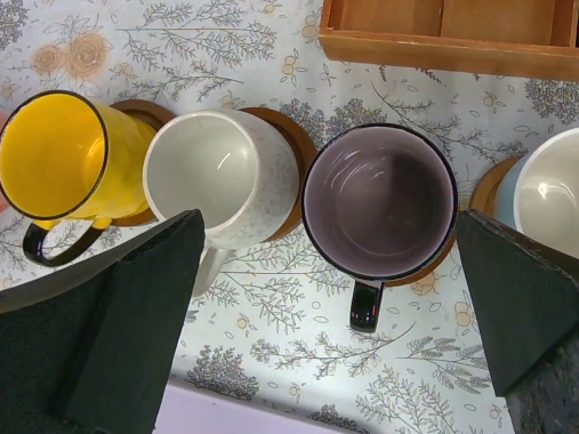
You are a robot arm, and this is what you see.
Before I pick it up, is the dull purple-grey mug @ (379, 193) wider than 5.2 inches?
no
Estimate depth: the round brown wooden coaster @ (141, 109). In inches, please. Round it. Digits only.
15
